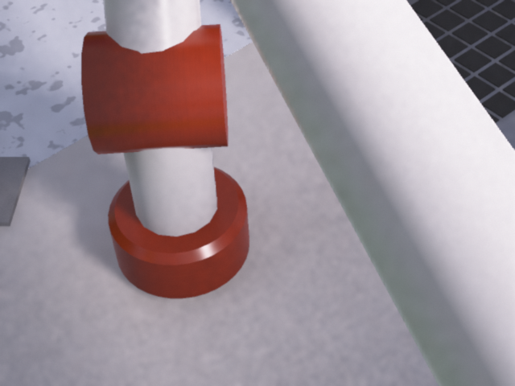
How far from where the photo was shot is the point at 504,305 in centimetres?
17.6

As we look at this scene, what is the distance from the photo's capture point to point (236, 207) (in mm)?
456

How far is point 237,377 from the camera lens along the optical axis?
1.412ft

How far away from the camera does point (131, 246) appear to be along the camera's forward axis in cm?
44.4

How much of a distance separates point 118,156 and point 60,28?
0.446 ft

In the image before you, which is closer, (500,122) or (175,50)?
(175,50)

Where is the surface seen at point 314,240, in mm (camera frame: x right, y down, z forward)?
(30, 25, 486)

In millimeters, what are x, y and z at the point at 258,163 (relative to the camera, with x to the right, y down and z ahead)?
(1, -17, 526)

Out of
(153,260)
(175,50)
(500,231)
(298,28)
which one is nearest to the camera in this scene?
(500,231)

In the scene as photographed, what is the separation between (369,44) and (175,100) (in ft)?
0.56

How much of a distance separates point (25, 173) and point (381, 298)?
0.22 metres

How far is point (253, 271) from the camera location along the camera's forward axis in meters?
0.47

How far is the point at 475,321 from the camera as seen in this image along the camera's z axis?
0.18 m

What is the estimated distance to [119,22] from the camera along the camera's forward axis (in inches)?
15.02

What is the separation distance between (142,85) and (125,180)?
0.496ft

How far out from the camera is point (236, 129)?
54.7cm

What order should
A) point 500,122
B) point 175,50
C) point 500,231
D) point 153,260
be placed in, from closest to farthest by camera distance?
point 500,231, point 175,50, point 153,260, point 500,122

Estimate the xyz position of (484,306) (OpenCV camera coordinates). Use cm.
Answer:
(4.4, 2.2, 17.7)

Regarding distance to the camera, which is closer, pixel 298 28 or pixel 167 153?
pixel 298 28

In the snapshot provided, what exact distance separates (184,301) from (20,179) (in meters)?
0.13

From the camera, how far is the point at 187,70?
37.8 cm

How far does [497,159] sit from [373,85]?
0.03 meters

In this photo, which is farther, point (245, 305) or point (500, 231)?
point (245, 305)
